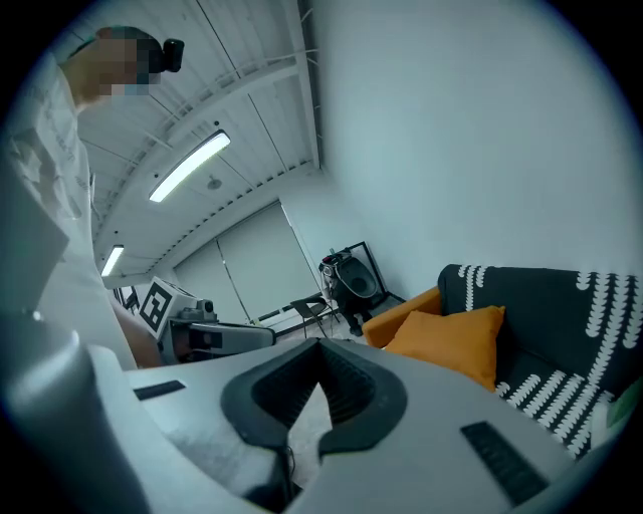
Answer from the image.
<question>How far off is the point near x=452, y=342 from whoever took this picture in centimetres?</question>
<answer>roughly 41 cm</answer>
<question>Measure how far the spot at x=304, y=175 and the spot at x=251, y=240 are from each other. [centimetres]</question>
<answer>roughly 160 cm</answer>
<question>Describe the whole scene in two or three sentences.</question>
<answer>A wide-angle view from a gripper shows a room with pale walls, a white ceiling with beams and long lights, and a sofa on the right with an orange cushion and a black-and-white patterned cover. A person in a light top stands on the left with a blurred face, near another device bearing a black-and-white square marker. Dark equipment stands by the far wall, and the gripper's own grey and black parts fill the foreground.</answer>
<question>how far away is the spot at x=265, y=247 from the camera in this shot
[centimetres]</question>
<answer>roughly 276 cm</answer>
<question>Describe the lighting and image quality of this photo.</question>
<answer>The photo has a cool bluish tint, dark fisheye corners and a fairly dim, slightly soft look, with bright ceiling lights.</answer>
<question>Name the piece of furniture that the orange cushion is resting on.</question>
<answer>A sofa</answer>
